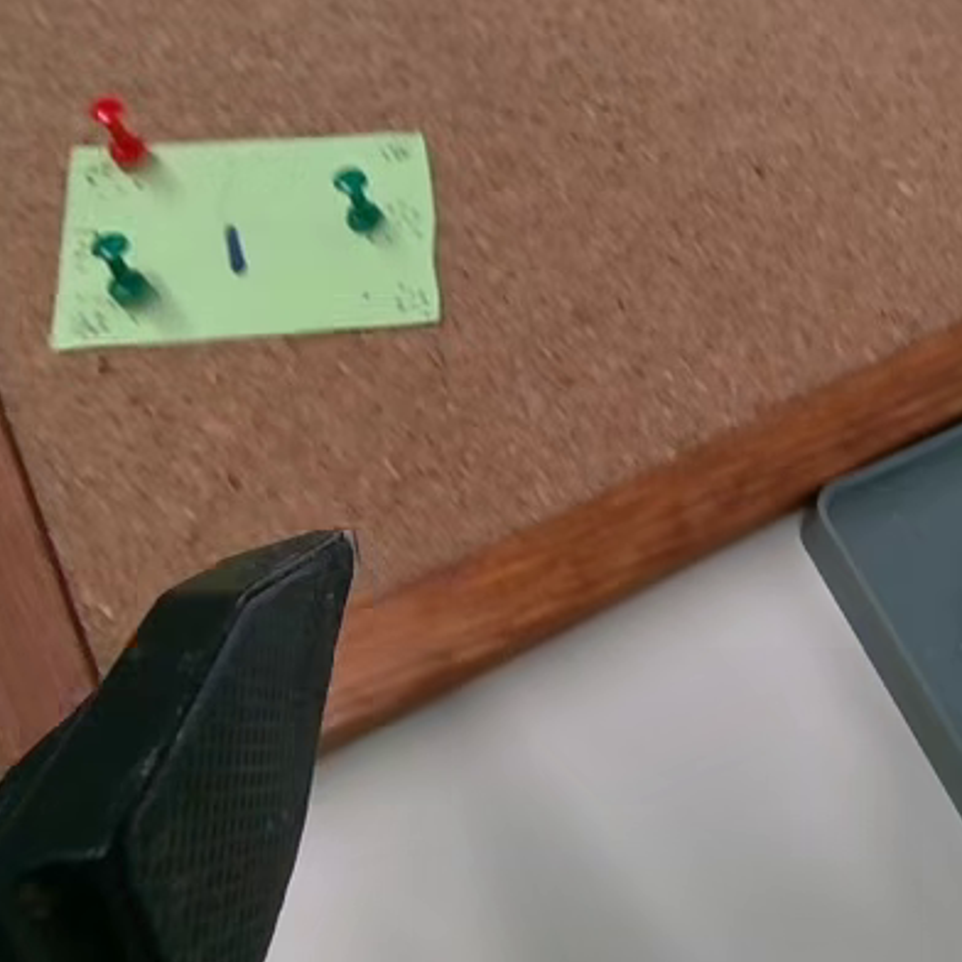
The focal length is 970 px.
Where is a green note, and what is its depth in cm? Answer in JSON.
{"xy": [249, 241], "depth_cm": 20.3}
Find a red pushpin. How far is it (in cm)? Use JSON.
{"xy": [114, 126], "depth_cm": 19.6}
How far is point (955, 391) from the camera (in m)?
0.21
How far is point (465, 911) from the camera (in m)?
0.17
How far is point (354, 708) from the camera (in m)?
0.17
